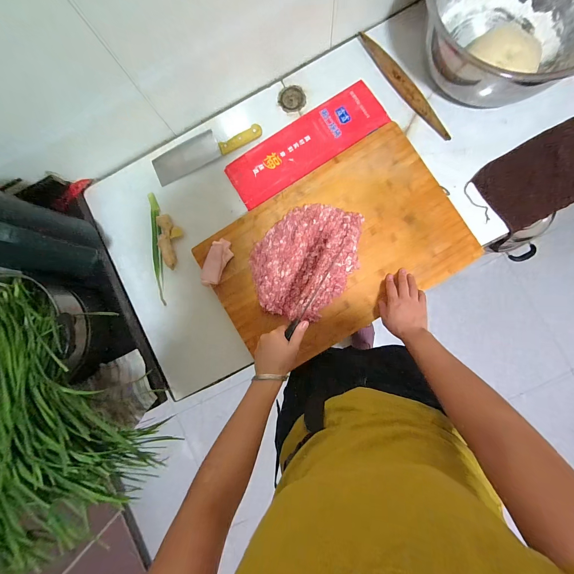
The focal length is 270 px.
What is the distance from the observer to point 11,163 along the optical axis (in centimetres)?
64.1

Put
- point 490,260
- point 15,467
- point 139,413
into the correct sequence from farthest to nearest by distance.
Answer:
point 490,260, point 139,413, point 15,467

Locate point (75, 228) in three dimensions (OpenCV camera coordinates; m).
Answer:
(-0.480, -0.132, 0.601)

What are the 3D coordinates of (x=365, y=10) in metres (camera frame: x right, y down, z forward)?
(0.182, -0.645, 0.620)

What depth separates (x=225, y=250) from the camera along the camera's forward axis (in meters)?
0.623

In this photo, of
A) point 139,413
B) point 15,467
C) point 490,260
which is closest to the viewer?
point 15,467

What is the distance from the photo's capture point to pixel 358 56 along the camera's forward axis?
0.654 metres

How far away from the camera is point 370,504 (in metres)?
0.227

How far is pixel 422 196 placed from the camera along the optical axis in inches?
23.56

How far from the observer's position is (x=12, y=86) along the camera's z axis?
622 mm

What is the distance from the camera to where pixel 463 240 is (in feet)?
1.918

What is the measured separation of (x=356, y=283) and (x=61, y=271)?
613mm

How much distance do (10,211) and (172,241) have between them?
0.284 meters

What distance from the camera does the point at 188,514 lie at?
33.4 centimetres

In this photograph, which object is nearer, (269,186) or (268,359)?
(268,359)

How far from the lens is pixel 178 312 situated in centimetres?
67.7

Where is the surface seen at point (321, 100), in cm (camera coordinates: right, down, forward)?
(8.5, -46.8, 66.6)

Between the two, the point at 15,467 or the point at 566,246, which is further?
the point at 566,246

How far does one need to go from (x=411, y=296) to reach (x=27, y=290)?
2.499 ft

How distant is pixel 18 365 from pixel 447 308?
1.528m

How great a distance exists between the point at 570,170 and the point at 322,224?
0.623 meters

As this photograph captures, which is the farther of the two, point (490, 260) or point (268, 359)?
point (490, 260)

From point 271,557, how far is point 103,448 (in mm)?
346
